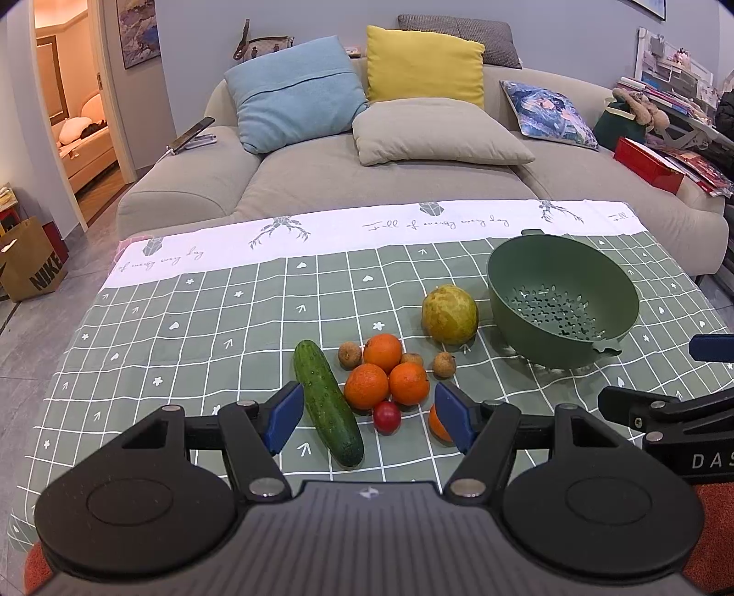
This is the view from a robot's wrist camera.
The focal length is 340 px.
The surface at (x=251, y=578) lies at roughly 37 mm from the camera.
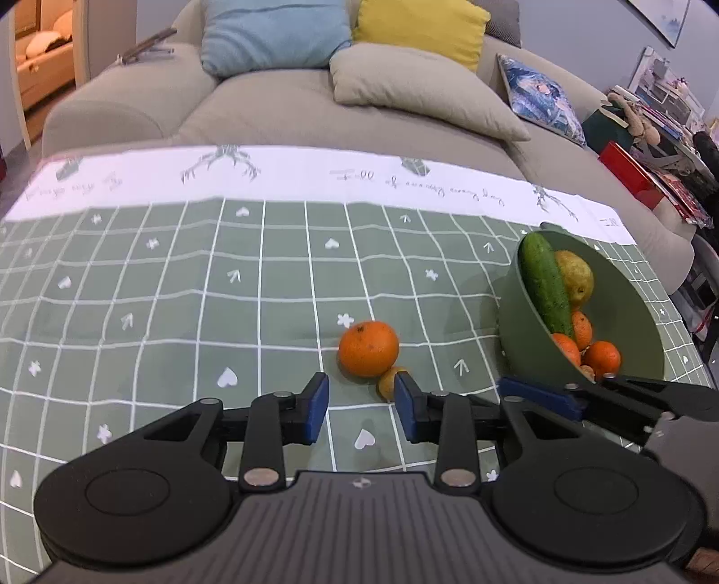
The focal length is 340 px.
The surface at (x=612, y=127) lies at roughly 876 mm from the camera.
